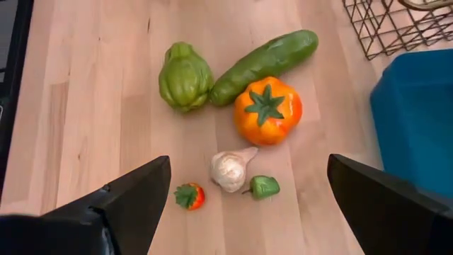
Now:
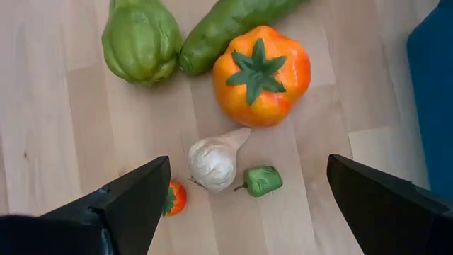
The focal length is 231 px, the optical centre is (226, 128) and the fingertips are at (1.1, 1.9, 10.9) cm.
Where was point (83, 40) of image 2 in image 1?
[138, 76]
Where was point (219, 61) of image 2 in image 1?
[240, 97]
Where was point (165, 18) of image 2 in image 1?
[204, 66]
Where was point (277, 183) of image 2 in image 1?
[275, 189]
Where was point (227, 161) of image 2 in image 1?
[240, 167]
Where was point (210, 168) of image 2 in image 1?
[227, 170]
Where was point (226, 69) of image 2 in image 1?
[244, 102]
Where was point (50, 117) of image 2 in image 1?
[103, 130]
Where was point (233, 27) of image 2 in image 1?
[250, 76]
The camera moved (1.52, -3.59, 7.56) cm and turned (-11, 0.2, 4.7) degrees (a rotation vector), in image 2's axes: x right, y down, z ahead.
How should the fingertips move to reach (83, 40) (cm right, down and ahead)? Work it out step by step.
Same point in image 1: (138, 76)
Lens distortion: small
With the camera's turn undone = (138, 76) rotated by (11, -0.2, -4.7) degrees = (125, 35)
Shift in x = 125 − 83 = 42 px
Pixels from centre = 125 − 226 = -101 px
Depth = (focal length × move right − pixels from centre × move ahead) ÷ shift = (231 × 1.52 − (-101) × 7.56) ÷ 42 = (351.12 − (-763.56)) ÷ 42 = 1114.68 ÷ 42 = 26.5 cm
Right of the camera ≈ -16.6 cm
Down from the camera ≈ -10.2 cm
From the fingertips = (right, down, depth) − fingertips = (-16.6, -10.2, 26.5) − (1.1, 1.9, 10.9) = (-17.7, -12.1, 15.6) cm
Would closing now pinch that exact spot? no
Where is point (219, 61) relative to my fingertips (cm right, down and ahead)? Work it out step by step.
Same point in image 1: (240, 97)
Lens distortion: small
With the camera's turn undone = (240, 97) rotated by (11, -0.2, -4.7) degrees = (235, 49)
Shift in x = 235 − 219 = 16 px
Pixels from centre = 235 − 226 = 9 px
Depth = (focal length × move right − pixels from centre × move ahead) ÷ shift = (231 × 1.52 − 9 × 7.56) ÷ 16 = (351.12 − 68.04) ÷ 16 = 283.08 ÷ 16 = 17.7 cm
Right of the camera = (x − centre x) × depth ÷ focal length = (219 − 226) × 17.7 ÷ 231 = -0.5 cm
Down from the camera = (y − centre y) × depth ÷ focal length = (61 − 128) × 17.7 ÷ 231 = -5.1 cm
From the fingertips = (right, down, depth) − fingertips = (-0.5, -5.1, 17.7) − (1.1, 1.9, 10.9) = (-1.6, -7.0, 6.8) cm
Would closing now pinch that exact spot? no
